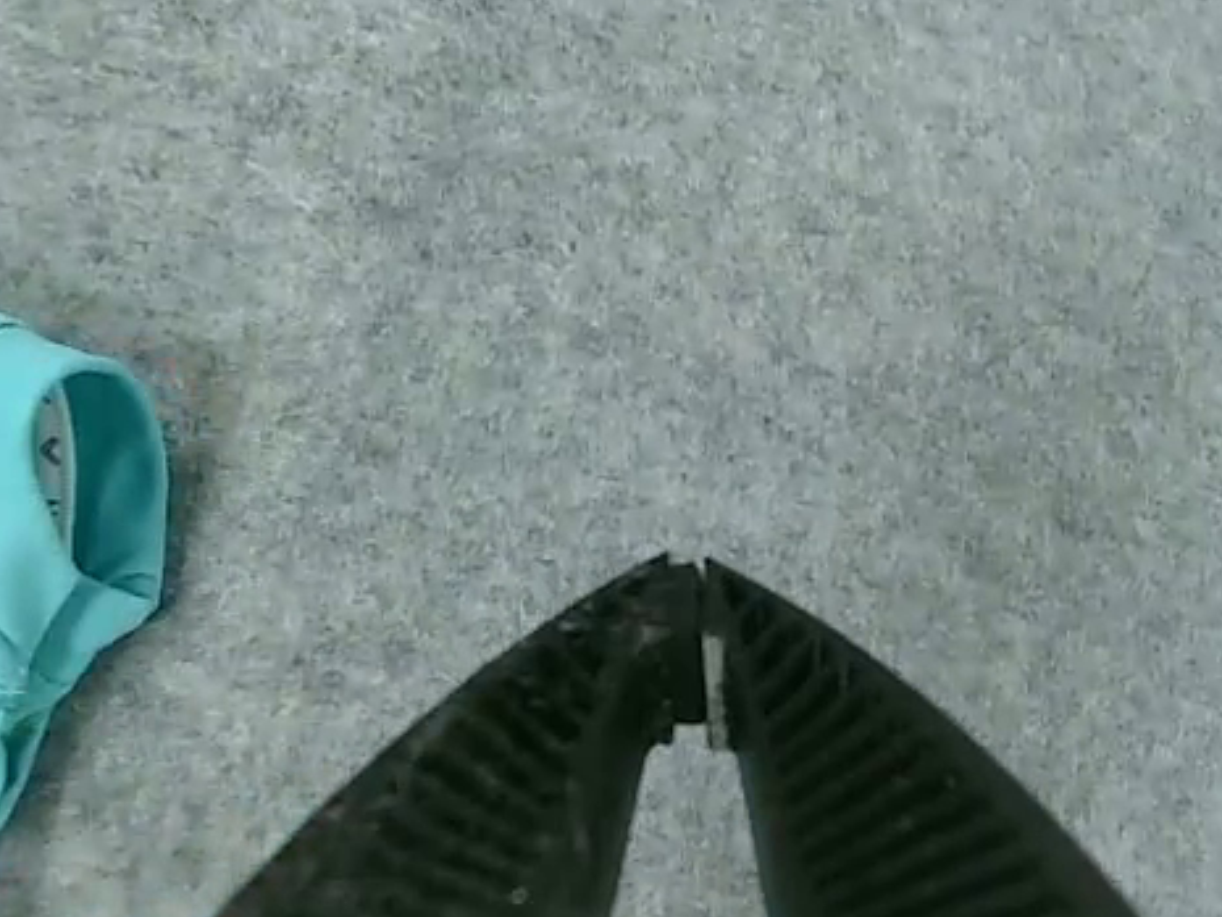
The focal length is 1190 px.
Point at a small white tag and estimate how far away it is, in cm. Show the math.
Location: (51, 432)
Edges: (55, 390), (55, 529)
Size in the image = 529 - 390 = 139 px
Physical size ≈ 2.7 cm
Depth = focal length * physical size / size in the image = 1190 * 2.7 / 139 = 23.1 cm
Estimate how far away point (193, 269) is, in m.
0.262
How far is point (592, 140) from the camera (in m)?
0.297
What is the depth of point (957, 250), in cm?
33.2
